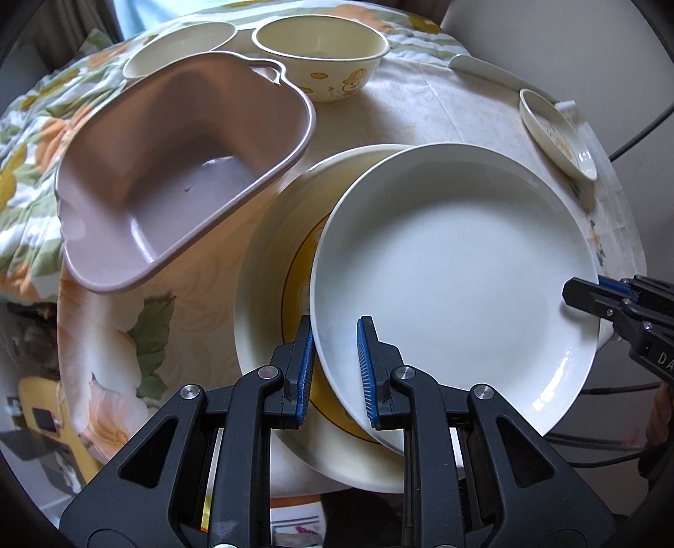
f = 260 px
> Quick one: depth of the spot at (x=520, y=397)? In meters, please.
Approximately 0.103 m
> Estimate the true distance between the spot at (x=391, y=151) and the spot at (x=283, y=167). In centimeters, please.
Approximately 7.1 cm
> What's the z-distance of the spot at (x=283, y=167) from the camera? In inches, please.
Approximately 3.7 in
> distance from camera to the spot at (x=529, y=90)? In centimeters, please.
Approximately 25.3 cm
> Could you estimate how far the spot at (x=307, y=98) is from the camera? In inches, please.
Approximately 4.4 in
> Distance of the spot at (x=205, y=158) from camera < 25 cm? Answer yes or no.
Yes
